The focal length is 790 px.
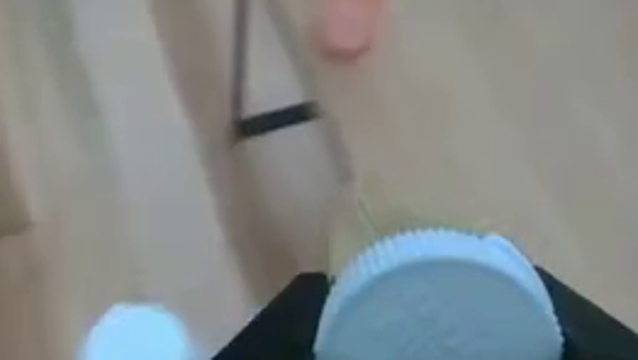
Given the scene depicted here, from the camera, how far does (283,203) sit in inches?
16.57

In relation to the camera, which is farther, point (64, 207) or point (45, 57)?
point (45, 57)

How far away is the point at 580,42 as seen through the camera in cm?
30.0

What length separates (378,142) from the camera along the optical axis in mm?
271

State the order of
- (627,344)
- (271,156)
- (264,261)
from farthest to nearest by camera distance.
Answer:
(271,156)
(264,261)
(627,344)

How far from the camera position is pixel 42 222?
404mm

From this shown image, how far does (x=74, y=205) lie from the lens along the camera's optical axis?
41.0 cm

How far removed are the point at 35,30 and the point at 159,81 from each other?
8.2 cm

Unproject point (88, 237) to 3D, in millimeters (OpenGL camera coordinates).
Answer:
(-116, -29, -402)

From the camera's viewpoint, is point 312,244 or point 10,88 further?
point 10,88

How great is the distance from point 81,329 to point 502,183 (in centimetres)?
22.0

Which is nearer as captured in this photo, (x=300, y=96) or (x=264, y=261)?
(x=264, y=261)

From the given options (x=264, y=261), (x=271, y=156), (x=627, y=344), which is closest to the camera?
(x=627, y=344)

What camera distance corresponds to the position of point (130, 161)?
0.425m

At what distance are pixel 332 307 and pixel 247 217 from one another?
0.331 metres

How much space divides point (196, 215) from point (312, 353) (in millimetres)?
334

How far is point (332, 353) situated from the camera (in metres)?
0.086

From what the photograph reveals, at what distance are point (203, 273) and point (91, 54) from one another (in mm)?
152

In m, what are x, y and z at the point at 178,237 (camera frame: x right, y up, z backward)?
(-0.071, -0.029, -0.406)

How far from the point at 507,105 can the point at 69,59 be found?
274 mm

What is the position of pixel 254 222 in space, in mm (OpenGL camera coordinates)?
(-33, -22, -414)

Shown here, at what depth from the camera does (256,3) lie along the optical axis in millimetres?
486

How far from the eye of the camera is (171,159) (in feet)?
1.406
